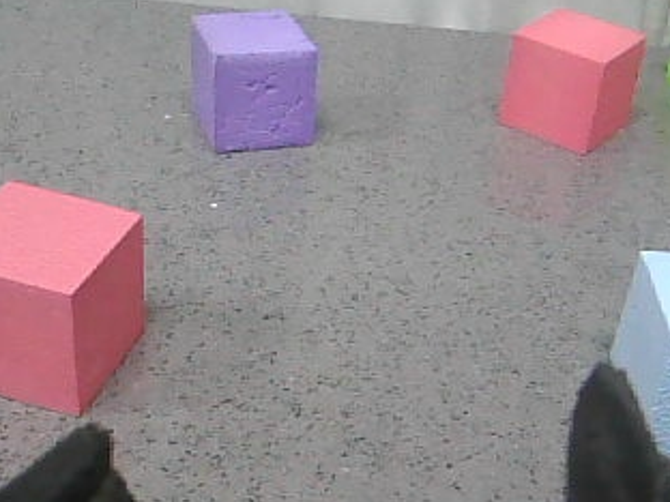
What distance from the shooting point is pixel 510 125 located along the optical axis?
2.139 feet

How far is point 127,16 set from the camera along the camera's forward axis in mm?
756

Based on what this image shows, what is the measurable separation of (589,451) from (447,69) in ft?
2.061

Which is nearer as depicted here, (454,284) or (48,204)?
(48,204)

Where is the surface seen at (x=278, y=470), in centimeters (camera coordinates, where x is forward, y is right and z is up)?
(40.0, -2.2, -8.4)

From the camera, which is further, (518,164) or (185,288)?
(518,164)

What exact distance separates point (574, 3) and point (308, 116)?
0.887 feet

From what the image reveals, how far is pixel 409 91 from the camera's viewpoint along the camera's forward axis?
0.686m

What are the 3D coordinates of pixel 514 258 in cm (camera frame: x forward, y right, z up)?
(53.1, 9.1, -0.4)

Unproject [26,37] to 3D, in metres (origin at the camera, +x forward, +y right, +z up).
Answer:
(0.714, -0.204, 0.142)

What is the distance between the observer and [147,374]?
44.2cm

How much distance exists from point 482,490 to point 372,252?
163mm

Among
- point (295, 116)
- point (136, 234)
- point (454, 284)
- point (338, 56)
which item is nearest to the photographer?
point (136, 234)

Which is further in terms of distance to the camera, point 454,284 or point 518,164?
point 518,164

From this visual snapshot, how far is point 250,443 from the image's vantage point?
1.348ft

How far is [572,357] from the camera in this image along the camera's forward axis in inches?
18.43

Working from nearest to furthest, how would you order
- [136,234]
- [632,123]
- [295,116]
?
[136,234], [295,116], [632,123]

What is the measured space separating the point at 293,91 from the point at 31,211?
0.681 feet

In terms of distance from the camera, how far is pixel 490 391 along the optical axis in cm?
44.4

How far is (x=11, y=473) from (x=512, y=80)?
38.2cm

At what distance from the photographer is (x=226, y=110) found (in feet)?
1.927

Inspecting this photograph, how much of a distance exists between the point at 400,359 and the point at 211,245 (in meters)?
0.121

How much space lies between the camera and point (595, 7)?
2.522ft
